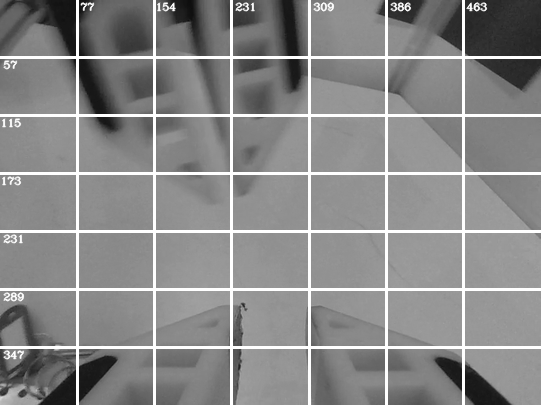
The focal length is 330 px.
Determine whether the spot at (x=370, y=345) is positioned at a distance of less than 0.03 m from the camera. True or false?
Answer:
False.
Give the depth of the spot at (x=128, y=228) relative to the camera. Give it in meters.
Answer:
0.285 m.
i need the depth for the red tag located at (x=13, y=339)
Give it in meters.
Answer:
0.203 m.
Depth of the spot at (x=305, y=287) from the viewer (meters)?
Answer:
0.293 m.
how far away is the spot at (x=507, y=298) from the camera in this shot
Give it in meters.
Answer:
0.356 m.
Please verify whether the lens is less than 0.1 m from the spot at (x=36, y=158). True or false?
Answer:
False.
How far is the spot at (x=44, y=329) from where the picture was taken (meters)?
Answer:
0.211 m.
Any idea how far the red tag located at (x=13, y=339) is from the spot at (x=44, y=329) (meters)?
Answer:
0.016 m.
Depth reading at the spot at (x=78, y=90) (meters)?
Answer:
0.409 m.
